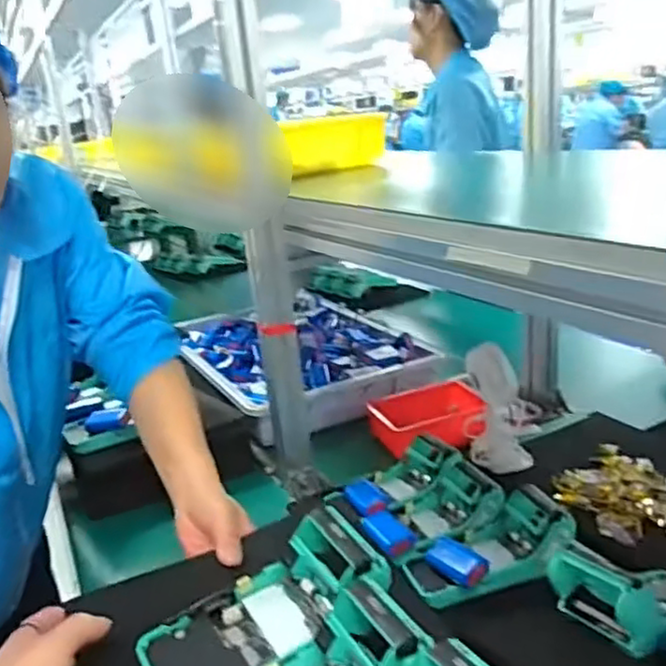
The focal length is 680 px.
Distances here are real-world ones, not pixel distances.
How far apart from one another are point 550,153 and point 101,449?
30.73 inches

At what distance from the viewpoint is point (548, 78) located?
981mm

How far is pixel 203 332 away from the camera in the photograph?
1.531m

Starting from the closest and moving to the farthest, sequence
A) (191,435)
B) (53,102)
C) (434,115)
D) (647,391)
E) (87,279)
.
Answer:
(191,435)
(87,279)
(647,391)
(434,115)
(53,102)

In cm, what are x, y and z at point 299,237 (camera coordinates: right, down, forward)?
(-4.3, -11.9, 85.6)

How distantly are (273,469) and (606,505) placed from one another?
48.5 cm

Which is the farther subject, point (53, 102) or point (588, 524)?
point (53, 102)

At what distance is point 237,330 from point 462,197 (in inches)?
31.83

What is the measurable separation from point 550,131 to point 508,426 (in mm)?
434

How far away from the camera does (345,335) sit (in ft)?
4.458

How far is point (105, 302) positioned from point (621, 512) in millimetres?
646

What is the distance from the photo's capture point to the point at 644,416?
49.81 inches

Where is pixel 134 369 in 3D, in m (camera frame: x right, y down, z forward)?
(-0.231, 0.043, 0.780)

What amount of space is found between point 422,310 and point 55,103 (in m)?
1.691

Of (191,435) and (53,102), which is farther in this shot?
(53,102)

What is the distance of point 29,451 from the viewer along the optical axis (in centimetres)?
76.6

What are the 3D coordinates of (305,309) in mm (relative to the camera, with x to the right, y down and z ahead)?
(-62, -52, 1542)

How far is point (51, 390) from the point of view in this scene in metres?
0.798

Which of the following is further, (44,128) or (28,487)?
(44,128)

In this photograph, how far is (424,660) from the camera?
38.1cm

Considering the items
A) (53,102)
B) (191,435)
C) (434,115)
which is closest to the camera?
(191,435)

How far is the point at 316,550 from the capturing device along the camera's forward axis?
49.8 cm

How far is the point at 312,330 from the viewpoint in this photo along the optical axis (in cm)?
136.4
